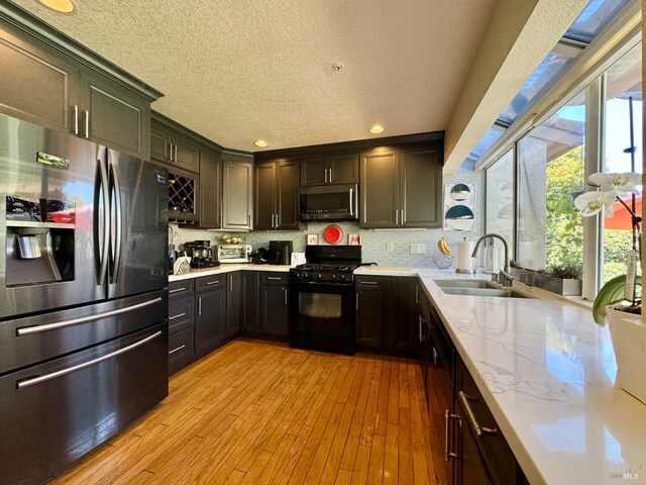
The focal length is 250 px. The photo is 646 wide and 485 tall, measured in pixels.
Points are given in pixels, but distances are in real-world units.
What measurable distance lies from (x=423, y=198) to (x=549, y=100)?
53.9 inches

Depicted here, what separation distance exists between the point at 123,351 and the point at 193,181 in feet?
6.07

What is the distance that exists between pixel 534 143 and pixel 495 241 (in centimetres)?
99

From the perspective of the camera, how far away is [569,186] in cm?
152

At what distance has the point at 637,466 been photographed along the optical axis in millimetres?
382

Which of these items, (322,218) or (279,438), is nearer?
(279,438)

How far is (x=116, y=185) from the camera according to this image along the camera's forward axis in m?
1.50

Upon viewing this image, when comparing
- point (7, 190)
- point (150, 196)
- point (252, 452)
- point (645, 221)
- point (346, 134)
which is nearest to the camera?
point (645, 221)

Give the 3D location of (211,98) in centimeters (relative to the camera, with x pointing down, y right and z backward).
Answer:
(-117, -91, -207)

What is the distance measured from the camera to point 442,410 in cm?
122

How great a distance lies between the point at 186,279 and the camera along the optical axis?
2357 millimetres

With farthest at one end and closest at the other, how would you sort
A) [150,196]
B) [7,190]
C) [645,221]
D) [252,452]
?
[150,196] → [252,452] → [7,190] → [645,221]

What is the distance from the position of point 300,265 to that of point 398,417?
1.80 meters

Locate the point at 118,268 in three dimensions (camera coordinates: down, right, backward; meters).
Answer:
(0.15, -1.22, -1.52)

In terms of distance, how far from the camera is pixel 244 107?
7.23ft

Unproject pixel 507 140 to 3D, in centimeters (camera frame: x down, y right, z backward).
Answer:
(-89, 161, -222)

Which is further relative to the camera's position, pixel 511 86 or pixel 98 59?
pixel 98 59

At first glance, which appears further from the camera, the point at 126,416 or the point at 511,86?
the point at 126,416

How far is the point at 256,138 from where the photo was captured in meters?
2.91

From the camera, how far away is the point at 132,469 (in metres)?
1.35

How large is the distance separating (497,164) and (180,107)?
3.18m

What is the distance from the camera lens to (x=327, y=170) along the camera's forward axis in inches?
122

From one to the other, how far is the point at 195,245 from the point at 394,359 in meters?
2.53
